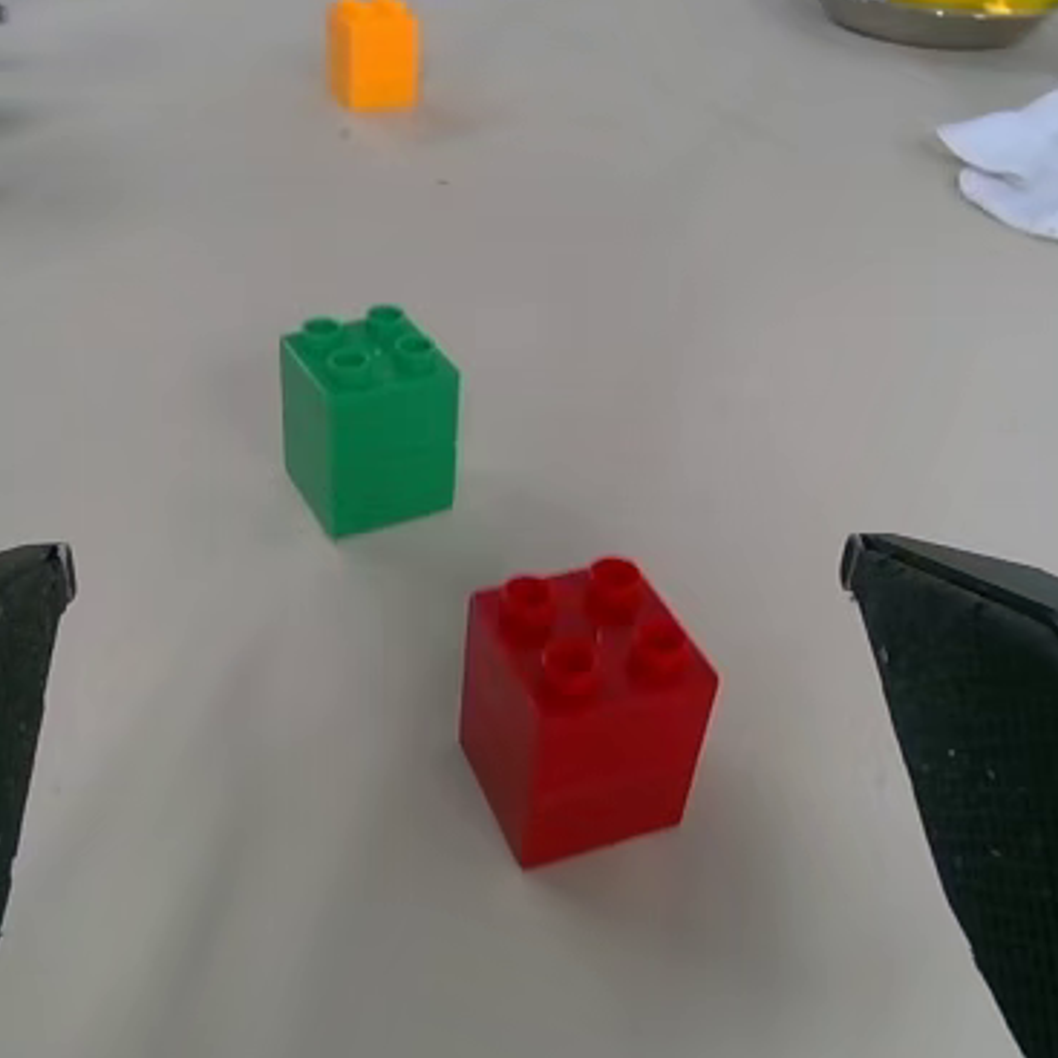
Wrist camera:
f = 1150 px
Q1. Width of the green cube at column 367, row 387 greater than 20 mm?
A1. yes

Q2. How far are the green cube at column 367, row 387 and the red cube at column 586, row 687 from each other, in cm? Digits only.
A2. 9.3

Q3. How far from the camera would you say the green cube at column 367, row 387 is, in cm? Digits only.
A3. 24.0

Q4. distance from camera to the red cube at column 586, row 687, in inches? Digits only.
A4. 6.7

